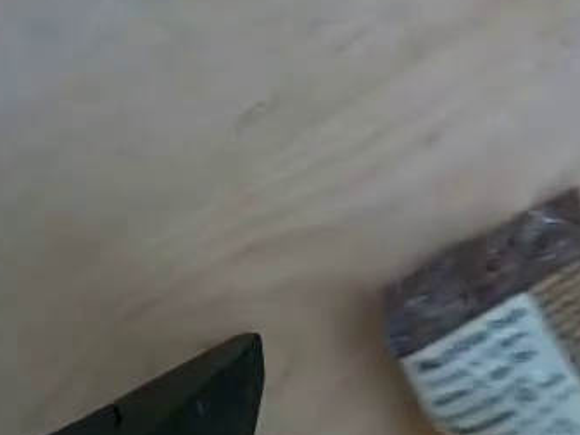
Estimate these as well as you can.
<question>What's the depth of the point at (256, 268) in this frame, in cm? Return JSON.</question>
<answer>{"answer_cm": 11}</answer>
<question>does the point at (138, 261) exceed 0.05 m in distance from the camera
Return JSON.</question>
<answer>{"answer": true}</answer>
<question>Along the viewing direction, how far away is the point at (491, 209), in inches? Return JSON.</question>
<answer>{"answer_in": 5}</answer>
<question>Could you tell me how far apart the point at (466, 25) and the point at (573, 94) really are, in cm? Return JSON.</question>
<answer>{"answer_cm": 4}</answer>
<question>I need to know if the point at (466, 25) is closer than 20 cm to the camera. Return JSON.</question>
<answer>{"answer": true}</answer>
